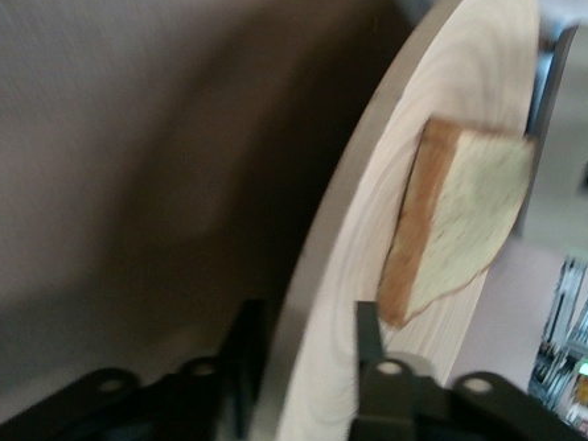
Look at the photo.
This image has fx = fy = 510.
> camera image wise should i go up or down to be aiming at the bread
That's a move up.
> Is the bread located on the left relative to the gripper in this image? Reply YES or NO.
NO
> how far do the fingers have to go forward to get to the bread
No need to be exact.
It's 10 cm.
